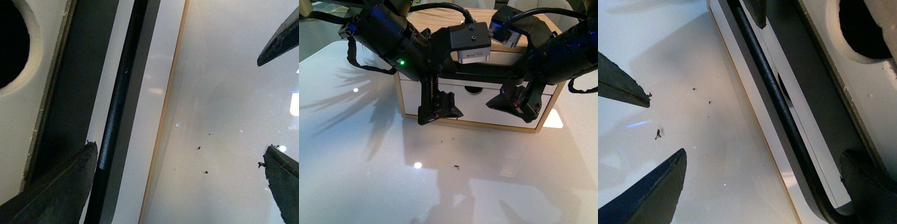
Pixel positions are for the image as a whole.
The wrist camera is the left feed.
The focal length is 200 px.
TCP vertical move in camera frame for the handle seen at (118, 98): Up.
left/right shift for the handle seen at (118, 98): 2.7 centimeters left.
